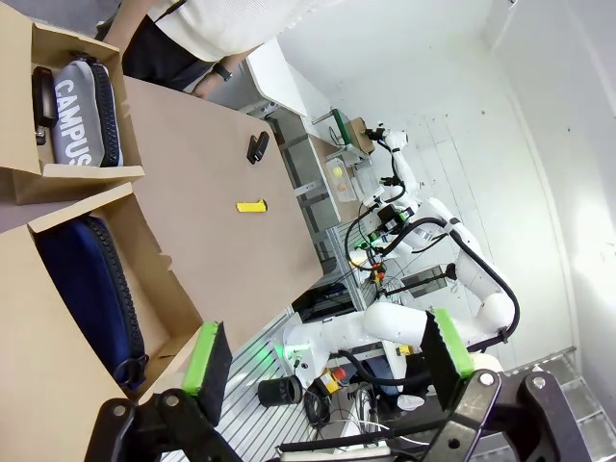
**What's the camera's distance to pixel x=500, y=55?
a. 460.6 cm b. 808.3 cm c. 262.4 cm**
c

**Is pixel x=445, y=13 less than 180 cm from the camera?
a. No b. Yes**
a

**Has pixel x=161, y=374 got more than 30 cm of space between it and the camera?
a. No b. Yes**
b

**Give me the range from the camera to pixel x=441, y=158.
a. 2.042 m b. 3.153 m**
b

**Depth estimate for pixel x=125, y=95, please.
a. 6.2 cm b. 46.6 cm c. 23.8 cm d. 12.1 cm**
b

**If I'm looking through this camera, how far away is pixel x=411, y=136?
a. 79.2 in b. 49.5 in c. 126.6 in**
c

